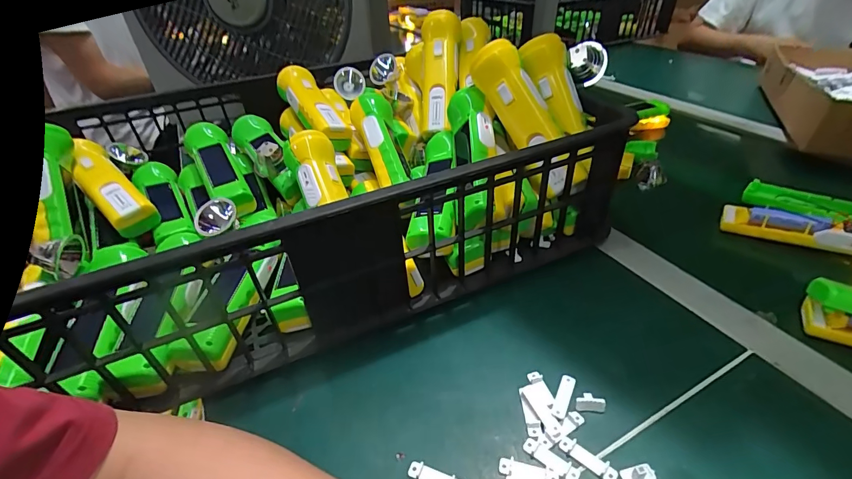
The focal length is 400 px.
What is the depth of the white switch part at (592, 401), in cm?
29.3
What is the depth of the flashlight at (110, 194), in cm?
45.3
